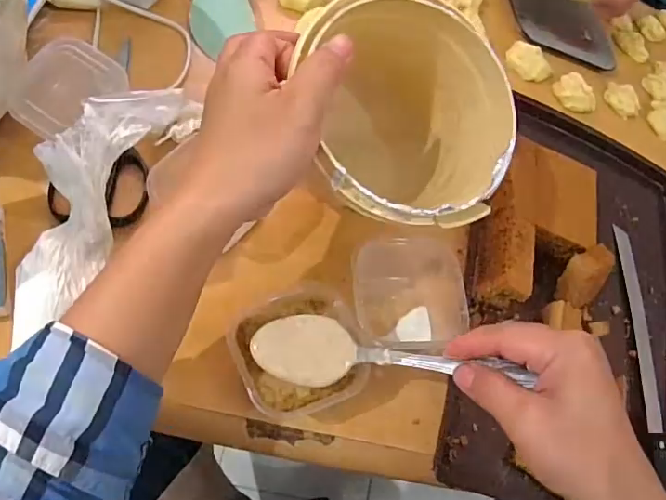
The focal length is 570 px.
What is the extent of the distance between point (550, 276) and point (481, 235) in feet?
0.231

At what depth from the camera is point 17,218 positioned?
0.382 meters

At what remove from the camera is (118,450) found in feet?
0.805

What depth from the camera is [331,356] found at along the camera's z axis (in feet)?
1.029

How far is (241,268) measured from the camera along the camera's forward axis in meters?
0.402

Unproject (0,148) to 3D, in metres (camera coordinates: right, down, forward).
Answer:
(-0.261, -0.094, 0.403)

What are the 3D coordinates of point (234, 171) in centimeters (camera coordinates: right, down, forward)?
(-4.4, -3.6, 25.7)

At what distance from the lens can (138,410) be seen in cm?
25.7

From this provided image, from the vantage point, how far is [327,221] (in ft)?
1.430

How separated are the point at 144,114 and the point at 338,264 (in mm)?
172

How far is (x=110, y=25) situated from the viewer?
0.485m

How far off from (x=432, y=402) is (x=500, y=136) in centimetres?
18.6

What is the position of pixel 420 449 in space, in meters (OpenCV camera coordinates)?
(0.064, 0.133, 0.375)

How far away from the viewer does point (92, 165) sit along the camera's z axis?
332 millimetres

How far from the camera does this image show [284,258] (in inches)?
16.32

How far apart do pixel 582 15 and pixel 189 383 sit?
621 millimetres
